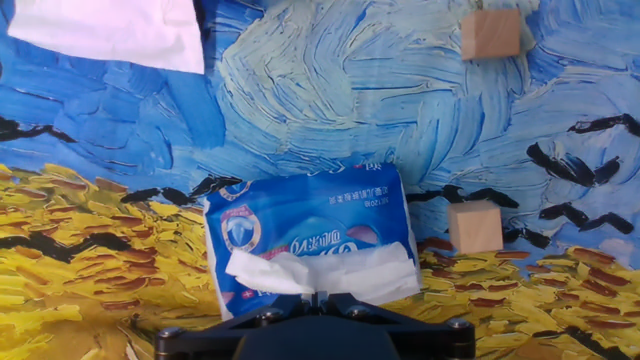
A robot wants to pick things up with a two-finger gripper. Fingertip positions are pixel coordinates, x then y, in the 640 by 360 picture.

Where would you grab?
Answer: [[434, 227], [505, 218]]

